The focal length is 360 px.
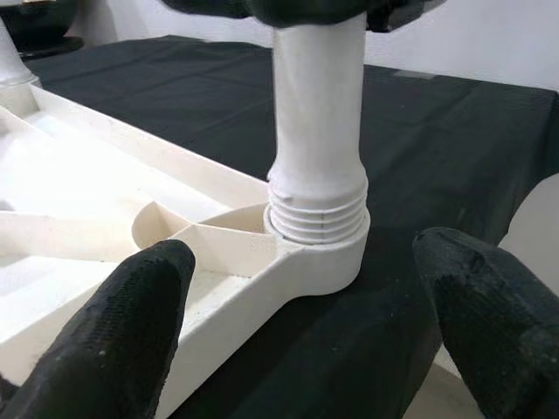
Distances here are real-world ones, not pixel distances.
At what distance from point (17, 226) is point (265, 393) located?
0.208 metres

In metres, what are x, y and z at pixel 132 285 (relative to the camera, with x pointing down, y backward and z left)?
(0.016, -0.072, 0.031)

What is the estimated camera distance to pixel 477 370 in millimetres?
72

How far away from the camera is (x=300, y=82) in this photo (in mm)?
163

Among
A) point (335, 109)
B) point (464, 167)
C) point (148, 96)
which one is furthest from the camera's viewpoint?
point (148, 96)

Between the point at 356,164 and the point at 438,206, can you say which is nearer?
the point at 356,164

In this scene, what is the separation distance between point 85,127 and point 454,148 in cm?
43.5

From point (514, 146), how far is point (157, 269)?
434 millimetres

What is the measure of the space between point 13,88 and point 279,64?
0.484 m

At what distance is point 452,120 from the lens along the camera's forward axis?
0.451 m

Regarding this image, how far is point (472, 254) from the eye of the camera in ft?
0.256

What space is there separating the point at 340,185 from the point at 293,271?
0.058m

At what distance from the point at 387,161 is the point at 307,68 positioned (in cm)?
23.1

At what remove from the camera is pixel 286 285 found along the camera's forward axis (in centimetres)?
20.9

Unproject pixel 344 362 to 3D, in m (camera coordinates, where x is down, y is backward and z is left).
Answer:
(0.086, -0.199, -0.033)

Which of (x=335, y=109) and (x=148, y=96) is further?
(x=148, y=96)

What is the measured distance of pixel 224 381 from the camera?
185mm

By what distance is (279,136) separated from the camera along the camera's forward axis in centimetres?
19.0

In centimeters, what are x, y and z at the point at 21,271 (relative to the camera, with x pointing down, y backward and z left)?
(4.4, -24.8, 18.7)

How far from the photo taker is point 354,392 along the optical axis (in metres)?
0.188

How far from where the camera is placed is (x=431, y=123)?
1.470 ft

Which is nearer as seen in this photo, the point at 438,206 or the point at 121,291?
the point at 121,291

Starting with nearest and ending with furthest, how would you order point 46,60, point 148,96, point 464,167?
point 464,167
point 148,96
point 46,60
